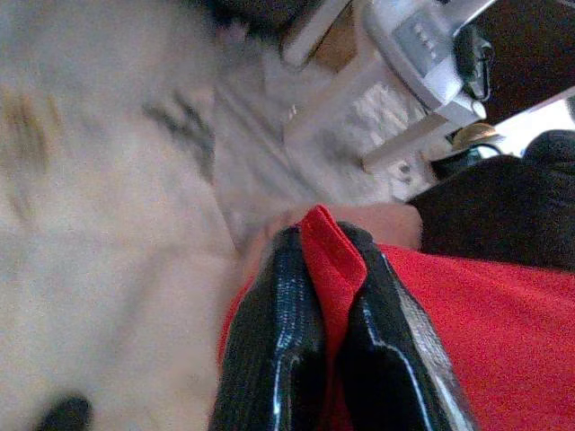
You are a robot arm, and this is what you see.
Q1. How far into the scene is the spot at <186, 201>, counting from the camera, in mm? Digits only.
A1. 741

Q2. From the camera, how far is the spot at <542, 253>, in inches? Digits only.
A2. 17.7

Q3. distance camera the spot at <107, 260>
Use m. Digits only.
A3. 0.625

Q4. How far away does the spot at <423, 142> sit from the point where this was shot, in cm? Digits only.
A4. 91.9

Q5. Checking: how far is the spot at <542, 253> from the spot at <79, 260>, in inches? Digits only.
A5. 27.1

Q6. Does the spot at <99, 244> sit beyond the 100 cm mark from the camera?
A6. no

